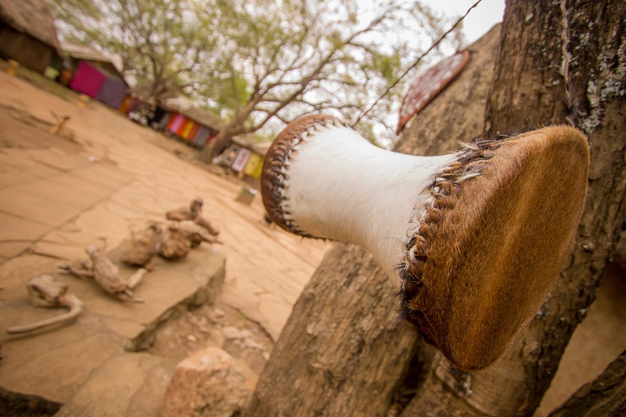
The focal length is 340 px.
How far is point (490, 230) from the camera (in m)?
0.380
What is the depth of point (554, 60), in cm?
61.9
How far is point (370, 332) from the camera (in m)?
0.852
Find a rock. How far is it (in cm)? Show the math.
Location: (208, 385)
Edge pixels: (165, 399), (253, 372)
Size in pixels = sqrt((253 - 165)^2 + (399 - 372)^2) = 92 px
Actual size: about 26.9 cm
Depth = focal length * actual size / size in pixels = 340 * 26.9 / 92 = 99.4 cm
